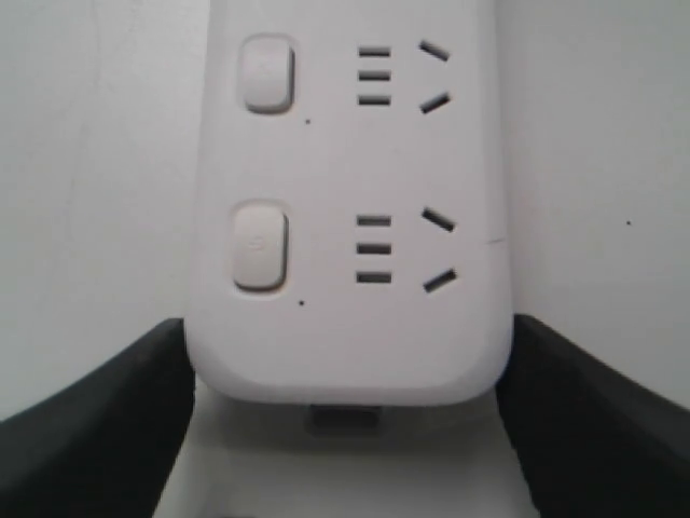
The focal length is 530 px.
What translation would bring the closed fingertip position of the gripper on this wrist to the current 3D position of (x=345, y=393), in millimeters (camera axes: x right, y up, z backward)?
(-1, 2, 18)

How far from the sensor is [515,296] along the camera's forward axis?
5.61 inches

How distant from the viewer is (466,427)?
0.436 ft

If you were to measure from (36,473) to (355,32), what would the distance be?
10.3 cm

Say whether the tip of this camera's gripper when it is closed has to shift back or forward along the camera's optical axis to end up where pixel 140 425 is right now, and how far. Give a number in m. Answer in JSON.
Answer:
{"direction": "back", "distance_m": 0.028}

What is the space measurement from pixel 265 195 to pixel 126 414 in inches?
1.91

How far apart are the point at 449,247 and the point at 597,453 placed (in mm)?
44

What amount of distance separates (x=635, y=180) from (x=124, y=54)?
0.15 metres

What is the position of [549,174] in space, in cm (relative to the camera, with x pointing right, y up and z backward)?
(5.9, 1.7, -15.1)

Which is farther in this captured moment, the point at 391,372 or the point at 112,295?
the point at 112,295

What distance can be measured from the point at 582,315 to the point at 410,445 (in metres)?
0.06

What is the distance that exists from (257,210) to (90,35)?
0.309ft

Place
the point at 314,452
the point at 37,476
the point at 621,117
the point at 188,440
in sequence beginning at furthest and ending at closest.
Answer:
the point at 621,117 > the point at 314,452 > the point at 188,440 > the point at 37,476

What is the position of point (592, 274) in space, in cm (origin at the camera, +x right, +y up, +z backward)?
(6.7, -1.1, -14.4)

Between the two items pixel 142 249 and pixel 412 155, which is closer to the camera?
pixel 412 155

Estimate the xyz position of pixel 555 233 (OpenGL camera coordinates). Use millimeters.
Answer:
(59, 0, -147)

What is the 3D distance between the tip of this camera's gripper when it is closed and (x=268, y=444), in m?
0.03

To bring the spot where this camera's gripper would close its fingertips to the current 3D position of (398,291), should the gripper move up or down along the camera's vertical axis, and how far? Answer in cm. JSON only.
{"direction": "up", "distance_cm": 2.1}

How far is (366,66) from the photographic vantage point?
4.73 inches

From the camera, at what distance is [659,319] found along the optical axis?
0.464 feet

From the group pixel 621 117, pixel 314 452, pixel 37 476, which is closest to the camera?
pixel 37 476

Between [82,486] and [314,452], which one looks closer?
[82,486]

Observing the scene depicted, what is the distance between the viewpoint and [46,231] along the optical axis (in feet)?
0.48

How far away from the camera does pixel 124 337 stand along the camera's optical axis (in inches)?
5.45

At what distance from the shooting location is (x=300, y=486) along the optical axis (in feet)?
0.43

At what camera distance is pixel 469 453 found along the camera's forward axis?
0.432 feet

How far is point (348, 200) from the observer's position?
11.1 cm
